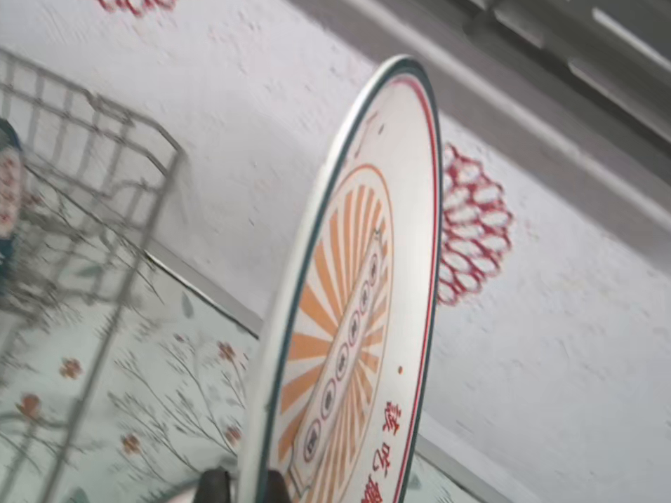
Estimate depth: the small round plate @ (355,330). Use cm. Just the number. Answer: 17.0
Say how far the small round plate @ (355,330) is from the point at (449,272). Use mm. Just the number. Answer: 314
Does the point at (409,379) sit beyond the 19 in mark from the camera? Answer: nope
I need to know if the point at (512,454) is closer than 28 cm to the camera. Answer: nope
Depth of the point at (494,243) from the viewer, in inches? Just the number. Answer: 17.5
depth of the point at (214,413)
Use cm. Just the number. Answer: 40.7
